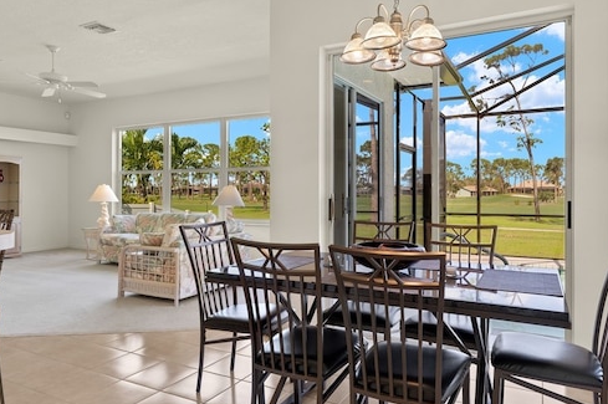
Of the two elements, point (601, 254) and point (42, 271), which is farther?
point (42, 271)

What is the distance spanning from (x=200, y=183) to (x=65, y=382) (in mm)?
5189

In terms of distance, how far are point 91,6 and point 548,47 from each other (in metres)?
4.11

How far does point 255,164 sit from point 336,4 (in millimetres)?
4040

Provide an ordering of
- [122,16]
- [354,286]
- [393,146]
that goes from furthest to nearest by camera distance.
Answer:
[122,16] → [393,146] → [354,286]

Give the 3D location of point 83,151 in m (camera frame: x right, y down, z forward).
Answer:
(-4.45, -1.04, 9.00)

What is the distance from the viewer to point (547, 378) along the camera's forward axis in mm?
1707

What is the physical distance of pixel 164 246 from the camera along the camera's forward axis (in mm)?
4772

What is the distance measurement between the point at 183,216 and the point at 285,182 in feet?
11.2

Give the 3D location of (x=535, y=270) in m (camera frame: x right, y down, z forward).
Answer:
(1.21, 0.36, 2.20)

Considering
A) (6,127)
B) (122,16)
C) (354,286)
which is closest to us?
(354,286)

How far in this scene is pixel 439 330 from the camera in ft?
5.13

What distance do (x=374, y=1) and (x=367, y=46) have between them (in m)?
1.44

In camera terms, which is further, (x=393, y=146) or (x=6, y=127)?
(x=6, y=127)

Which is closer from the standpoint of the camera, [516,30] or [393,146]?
[516,30]

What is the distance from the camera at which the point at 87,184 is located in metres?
8.92

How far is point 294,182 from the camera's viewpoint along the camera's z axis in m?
3.65

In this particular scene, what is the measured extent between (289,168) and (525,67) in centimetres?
201

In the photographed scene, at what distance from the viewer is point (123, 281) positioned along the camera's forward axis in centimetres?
494

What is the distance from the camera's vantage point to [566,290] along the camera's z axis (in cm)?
273

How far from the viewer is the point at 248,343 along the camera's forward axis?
3.40 m

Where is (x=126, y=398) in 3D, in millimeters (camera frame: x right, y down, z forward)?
(-1019, 1130, 2546)

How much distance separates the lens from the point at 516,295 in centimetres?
173
